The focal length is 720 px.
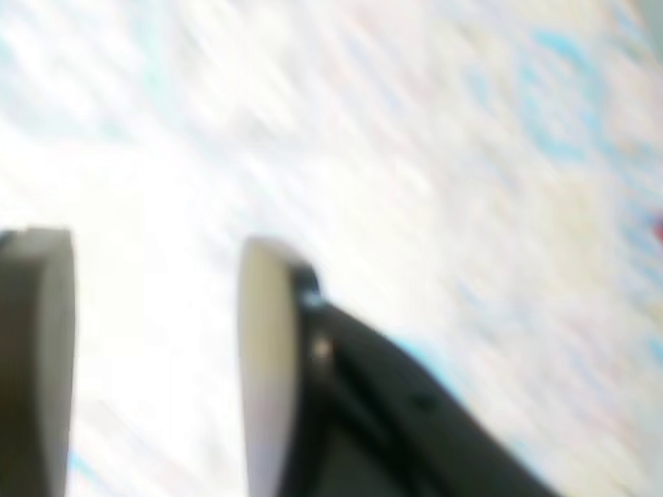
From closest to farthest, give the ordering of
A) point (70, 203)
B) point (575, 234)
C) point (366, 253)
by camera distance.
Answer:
point (70, 203) < point (366, 253) < point (575, 234)

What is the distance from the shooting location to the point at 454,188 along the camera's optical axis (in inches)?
17.84

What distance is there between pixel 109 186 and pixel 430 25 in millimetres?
240

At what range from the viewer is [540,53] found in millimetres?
534

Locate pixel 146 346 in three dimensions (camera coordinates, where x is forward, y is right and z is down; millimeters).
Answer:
(291, -76, 40)

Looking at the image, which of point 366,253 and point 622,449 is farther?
point 622,449

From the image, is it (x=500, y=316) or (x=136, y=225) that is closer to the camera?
(x=136, y=225)

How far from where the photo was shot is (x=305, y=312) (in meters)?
0.093

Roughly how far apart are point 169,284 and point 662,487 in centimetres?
44.0

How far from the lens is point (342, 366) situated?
90 mm

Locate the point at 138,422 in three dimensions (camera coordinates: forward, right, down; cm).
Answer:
(28.3, -7.8, 7.1)

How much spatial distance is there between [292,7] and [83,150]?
0.146 m

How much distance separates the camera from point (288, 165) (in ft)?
1.189

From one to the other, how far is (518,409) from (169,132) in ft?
0.921

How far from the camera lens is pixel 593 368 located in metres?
0.533

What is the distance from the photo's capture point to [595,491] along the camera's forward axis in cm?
51.8

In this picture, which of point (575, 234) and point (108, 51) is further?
point (575, 234)

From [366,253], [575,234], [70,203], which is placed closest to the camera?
[70,203]

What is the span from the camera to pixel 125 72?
303 millimetres

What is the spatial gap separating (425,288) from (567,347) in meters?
0.142

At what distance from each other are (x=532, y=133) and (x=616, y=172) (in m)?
0.102

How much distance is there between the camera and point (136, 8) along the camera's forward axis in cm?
31.3

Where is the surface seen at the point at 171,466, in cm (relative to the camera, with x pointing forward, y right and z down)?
(29.1, -6.6, 9.1)
